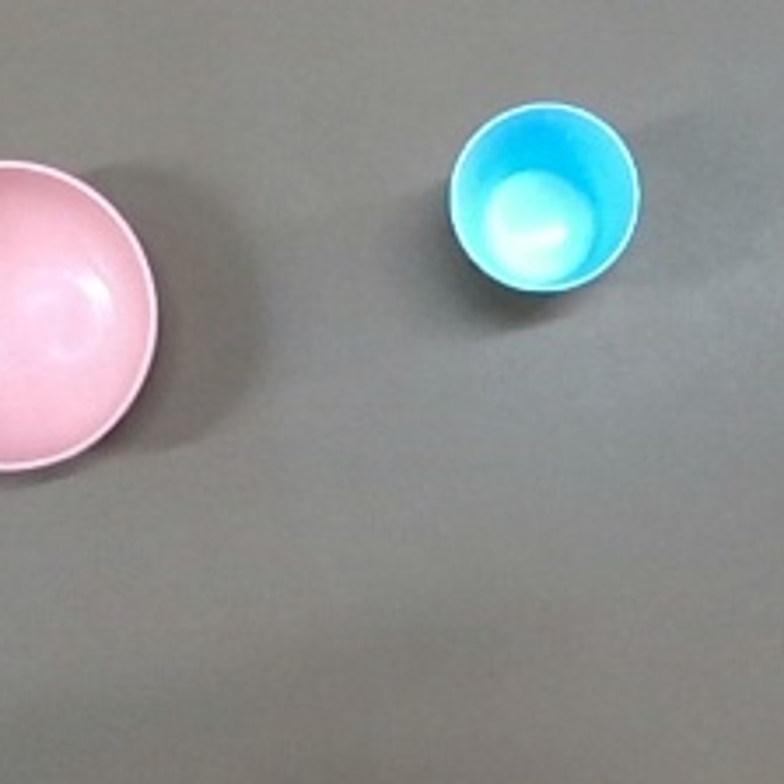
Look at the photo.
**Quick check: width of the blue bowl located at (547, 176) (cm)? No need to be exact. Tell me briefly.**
The blue bowl located at (547, 176) measures 8 cm across.

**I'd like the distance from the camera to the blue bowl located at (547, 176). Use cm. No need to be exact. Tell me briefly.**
The camera sees the blue bowl located at (547, 176) at a depth of 62 cm.

